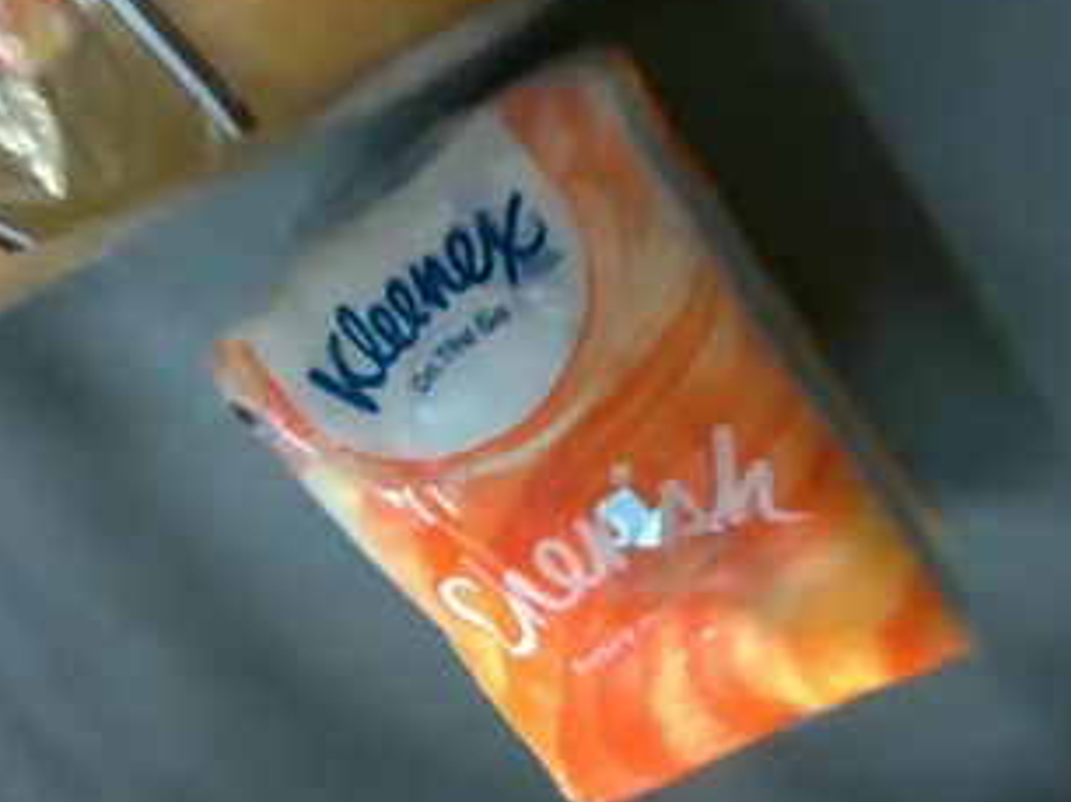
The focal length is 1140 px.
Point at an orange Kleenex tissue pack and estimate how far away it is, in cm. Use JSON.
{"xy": [582, 492], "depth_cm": 12.0}
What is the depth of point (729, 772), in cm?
16.5
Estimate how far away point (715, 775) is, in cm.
16.6
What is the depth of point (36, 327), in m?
0.154
